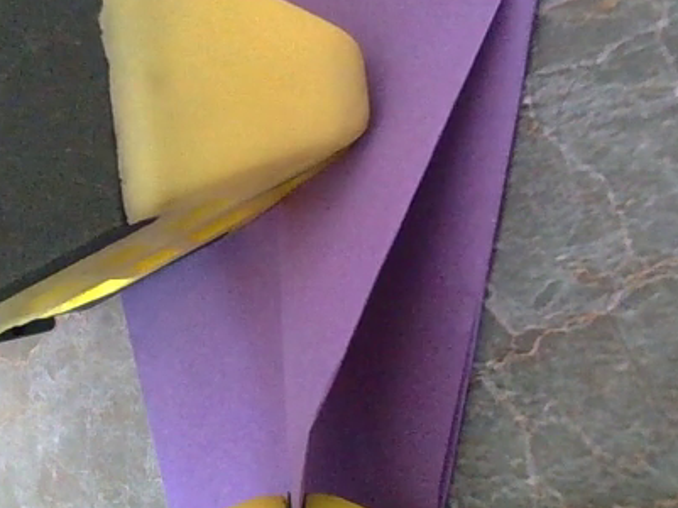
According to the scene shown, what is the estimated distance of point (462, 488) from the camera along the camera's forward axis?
86 mm

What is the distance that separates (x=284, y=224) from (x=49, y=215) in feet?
0.14

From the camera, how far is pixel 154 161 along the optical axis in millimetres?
75

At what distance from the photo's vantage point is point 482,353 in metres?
0.09

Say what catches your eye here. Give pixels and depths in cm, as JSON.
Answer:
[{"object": "paper", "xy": [347, 185], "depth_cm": 10.1}]

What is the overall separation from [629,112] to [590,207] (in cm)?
1.1

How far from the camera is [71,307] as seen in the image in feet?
0.36

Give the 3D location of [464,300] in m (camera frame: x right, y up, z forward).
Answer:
(0.016, -0.006, 0.089)

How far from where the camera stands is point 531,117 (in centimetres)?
8.7

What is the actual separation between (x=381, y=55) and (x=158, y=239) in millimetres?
43

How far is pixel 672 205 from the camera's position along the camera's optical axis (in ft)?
0.24

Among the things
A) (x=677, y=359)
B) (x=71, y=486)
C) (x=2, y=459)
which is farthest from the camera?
(x=2, y=459)

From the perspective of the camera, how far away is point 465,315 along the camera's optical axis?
3.47 inches

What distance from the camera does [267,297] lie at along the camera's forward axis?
11.9cm

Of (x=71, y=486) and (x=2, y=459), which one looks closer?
(x=71, y=486)

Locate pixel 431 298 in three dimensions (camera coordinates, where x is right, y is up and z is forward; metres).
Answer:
(0.013, -0.006, 0.092)

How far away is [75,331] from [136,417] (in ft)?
0.15

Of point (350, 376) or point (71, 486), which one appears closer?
point (350, 376)
